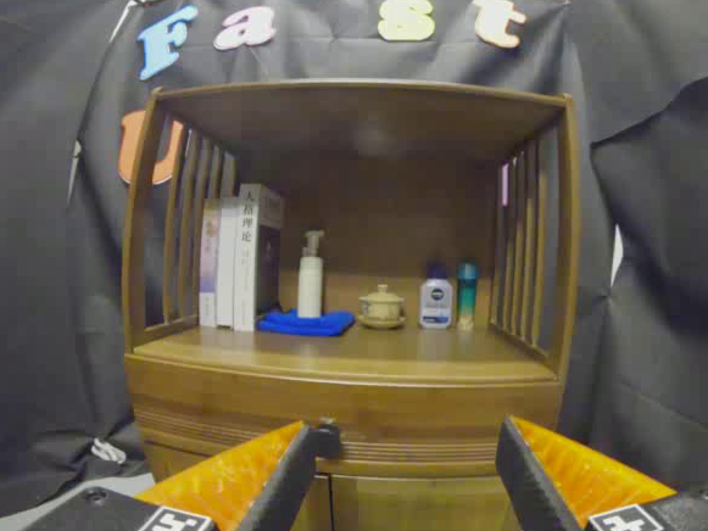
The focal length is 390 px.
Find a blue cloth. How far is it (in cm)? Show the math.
Position in the image: (280, 323)
Edges: (260, 321), (351, 323)
Apparent span = √((351 − 260)² + (323 − 321)²) = 91 px
Real span ≈ 15.6 cm
Depth = focal length × real span / apparent span = 390 × 15.6 / 91 = 66.9 cm
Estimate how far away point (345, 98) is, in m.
0.449
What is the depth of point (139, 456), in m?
1.024
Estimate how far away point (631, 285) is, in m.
0.948
